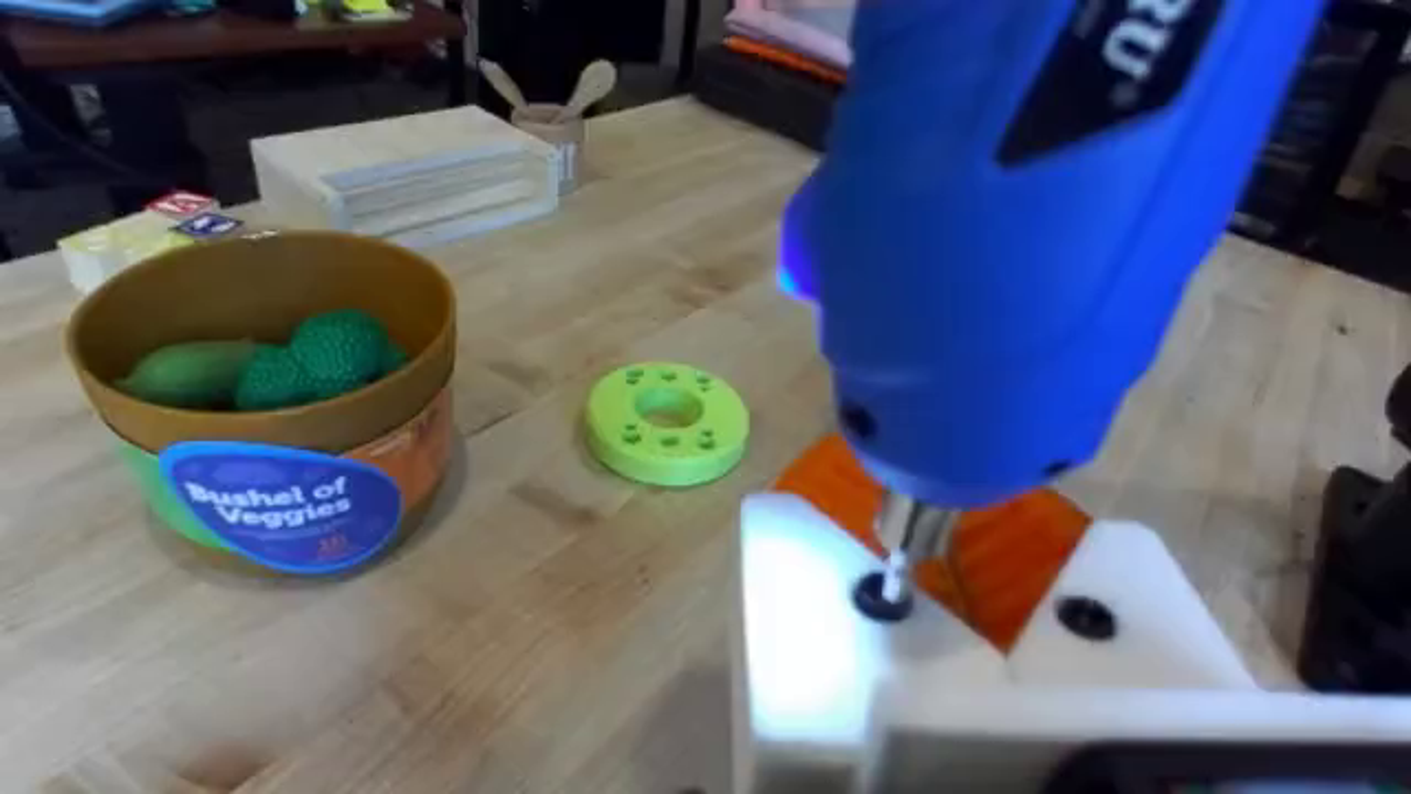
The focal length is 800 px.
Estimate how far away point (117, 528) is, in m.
0.349
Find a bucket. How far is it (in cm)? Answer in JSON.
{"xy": [292, 486], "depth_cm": 29.5}
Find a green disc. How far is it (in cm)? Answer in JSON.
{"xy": [669, 415], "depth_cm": 44.8}
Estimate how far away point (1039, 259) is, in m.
0.107
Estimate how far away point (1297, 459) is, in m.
0.514
